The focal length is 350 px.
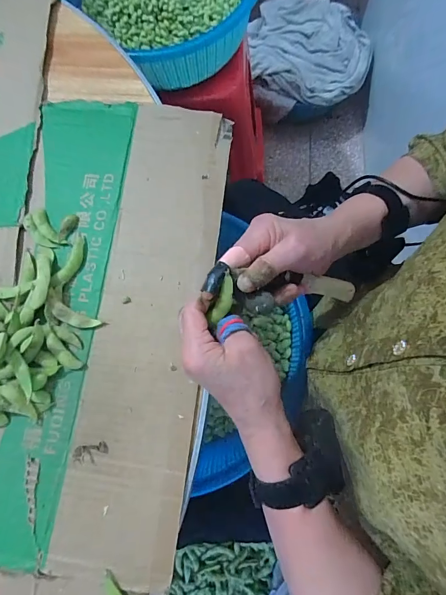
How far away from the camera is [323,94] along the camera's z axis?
1.072 metres

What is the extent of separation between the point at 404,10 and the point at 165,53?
88.0 cm

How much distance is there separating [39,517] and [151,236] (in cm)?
29.2

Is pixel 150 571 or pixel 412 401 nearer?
pixel 412 401

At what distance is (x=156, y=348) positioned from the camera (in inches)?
13.66

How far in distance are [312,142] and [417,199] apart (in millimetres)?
952

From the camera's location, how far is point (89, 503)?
320mm

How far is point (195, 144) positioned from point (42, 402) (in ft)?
1.052

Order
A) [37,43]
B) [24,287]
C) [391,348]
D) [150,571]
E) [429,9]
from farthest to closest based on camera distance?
[429,9] > [37,43] > [24,287] > [150,571] > [391,348]

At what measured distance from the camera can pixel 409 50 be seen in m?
1.105

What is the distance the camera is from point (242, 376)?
263mm

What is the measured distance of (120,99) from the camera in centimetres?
43.4

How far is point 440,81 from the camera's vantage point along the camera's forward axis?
1.154 metres

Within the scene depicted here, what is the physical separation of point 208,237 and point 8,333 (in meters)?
0.225

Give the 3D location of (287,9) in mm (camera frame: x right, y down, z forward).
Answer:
(210, -944, 1132)

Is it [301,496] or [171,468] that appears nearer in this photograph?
[301,496]

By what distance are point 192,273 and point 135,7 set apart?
652mm

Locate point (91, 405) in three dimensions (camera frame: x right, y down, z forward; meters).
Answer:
(-0.130, 0.106, 0.341)

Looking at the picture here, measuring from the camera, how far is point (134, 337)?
0.351 m

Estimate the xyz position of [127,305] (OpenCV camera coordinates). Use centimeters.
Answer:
(-10.0, 0.9, 36.2)

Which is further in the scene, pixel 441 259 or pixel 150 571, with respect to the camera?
pixel 150 571

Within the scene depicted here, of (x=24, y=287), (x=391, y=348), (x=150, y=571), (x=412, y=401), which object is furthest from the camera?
(x=24, y=287)

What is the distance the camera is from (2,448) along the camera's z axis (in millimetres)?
336
